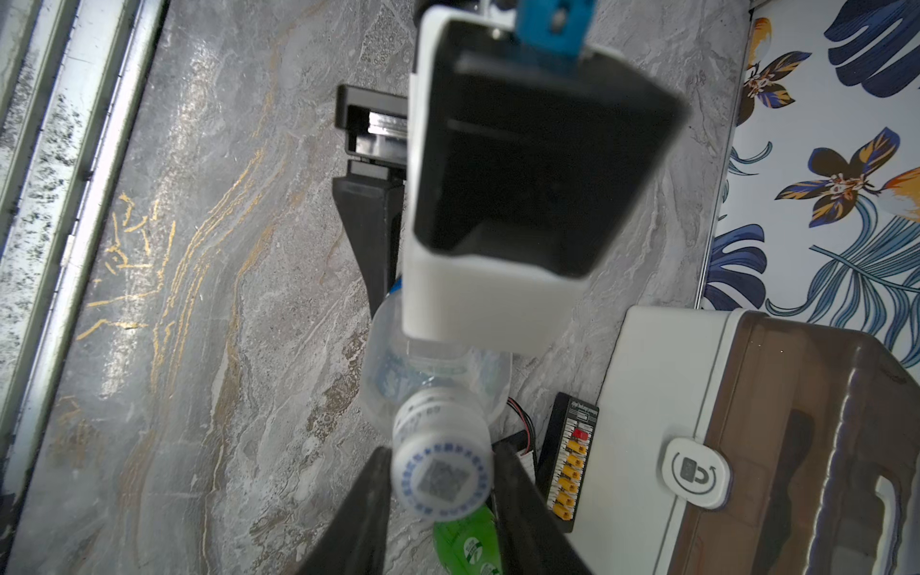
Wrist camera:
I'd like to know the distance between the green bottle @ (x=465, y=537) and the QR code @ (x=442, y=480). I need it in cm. 28.8
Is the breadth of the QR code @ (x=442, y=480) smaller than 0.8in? Yes.
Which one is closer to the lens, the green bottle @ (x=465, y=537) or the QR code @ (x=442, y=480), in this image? QR code
